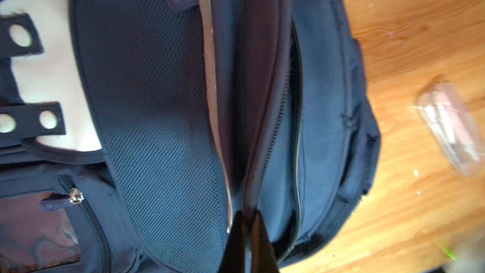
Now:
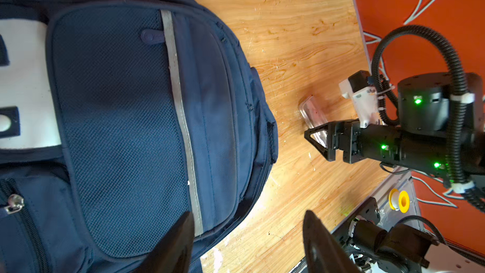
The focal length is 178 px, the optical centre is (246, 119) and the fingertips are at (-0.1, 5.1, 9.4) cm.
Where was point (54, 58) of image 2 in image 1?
[79, 44]
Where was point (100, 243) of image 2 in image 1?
[147, 245]
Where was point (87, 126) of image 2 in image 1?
[122, 132]
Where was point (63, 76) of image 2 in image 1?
[90, 70]
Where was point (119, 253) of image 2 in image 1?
[163, 260]
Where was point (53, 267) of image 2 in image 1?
[113, 254]
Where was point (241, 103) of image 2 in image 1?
[332, 114]
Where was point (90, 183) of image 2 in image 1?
[133, 191]
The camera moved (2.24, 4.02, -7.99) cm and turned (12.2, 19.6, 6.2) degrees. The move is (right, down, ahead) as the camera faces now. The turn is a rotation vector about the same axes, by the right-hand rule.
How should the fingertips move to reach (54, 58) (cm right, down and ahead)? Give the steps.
Same point in image 1: (79, 44)
Lens distortion: small
With the camera's turn undone = (79, 44) rotated by (-12.2, -19.6, -6.2) degrees = (-85, 88)
Disparity in x = -85 - 54 = -139 px
Pixels from centre = -85 - 246 = -331 px
Depth = (focal length * move right - pixels from centre * move ahead) / disparity = (178 * 2.24 - (-331) * (-7.99)) / (-139) = (398.72 - 2644.69) / (-139) = -2245.97 / (-139) = 16.2 cm
Right of the camera ≈ -17.6 cm
Down from the camera ≈ -5.2 cm
From the fingertips = (right, down, depth) - fingertips = (-17.6, -5.2, 16.2) - (-0.1, 5.1, 9.4) = (-17.5, -10.3, 6.8) cm
Would closing now pinch that exact spot? no
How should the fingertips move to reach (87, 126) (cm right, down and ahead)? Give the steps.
Same point in image 1: (122, 132)
Lens distortion: small
With the camera's turn undone = (122, 132) rotated by (-12.2, -19.6, -6.2) degrees = (-11, 211)
Disparity in x = -11 - 87 = -98 px
Pixels from centre = -11 - 246 = -257 px
Depth = (focal length * move right - pixels from centre * move ahead) / disparity = (178 * 2.24 - (-257) * (-7.99)) / (-98) = (398.72 - 2053.43) / (-98) = -1654.71 / (-98) = 16.9 cm
Right of the camera = (x - centre x) * depth / focal length = (87 - 246) * 16.9 / 178 = -15.1 cm
Down from the camera = (y - centre y) * depth / focal length = (126 - 119) * 16.9 / 178 = 0.7 cm
From the fingertips = (right, down, depth) - fingertips = (-15.1, 0.7, 16.9) - (-0.1, 5.1, 9.4) = (-15.0, -4.4, 7.5) cm
Would closing now pinch that exact spot? no
